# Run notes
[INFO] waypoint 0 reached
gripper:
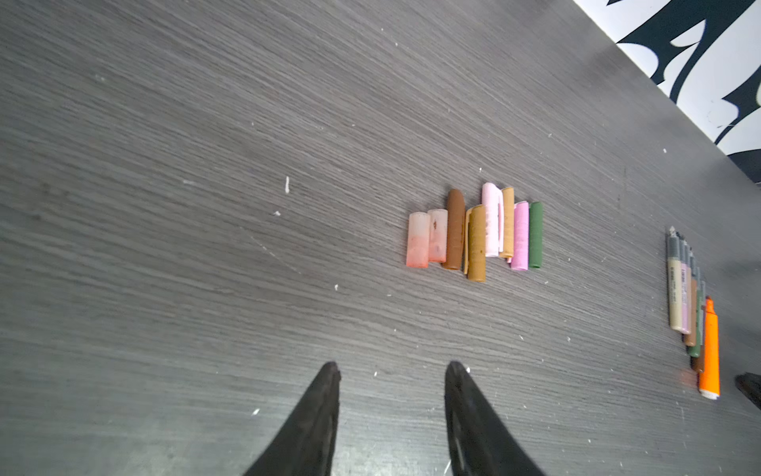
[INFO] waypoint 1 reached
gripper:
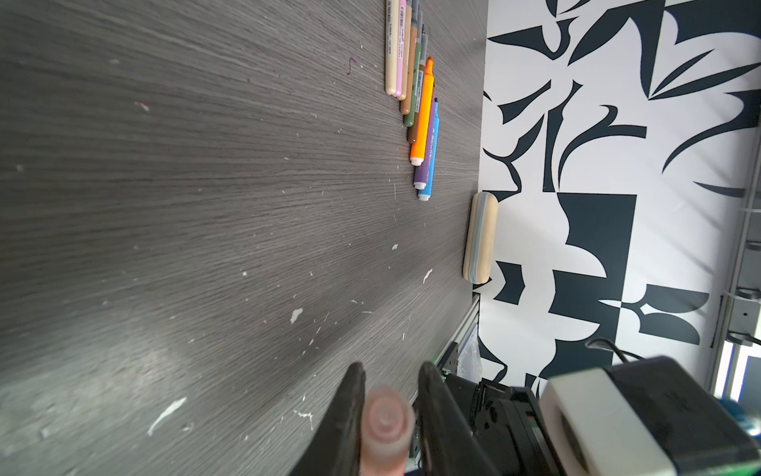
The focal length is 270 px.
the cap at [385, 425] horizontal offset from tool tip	1 mm left
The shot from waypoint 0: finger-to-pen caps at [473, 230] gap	144 mm
